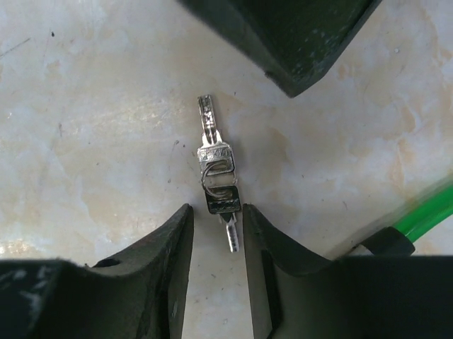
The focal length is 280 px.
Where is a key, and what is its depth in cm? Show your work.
Position in the image: (214, 151)
Opposite edges: (204, 95), (218, 174)
Size in pixels = sqrt((218 - 204)**2 + (174 - 95)**2) = 80 px
True size ~ 4.1 cm
Depth = focal length * true size / size in pixels = 280 * 4.1 / 80 = 14.3 cm
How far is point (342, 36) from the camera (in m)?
0.064
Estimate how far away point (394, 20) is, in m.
0.134
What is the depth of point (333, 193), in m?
0.153
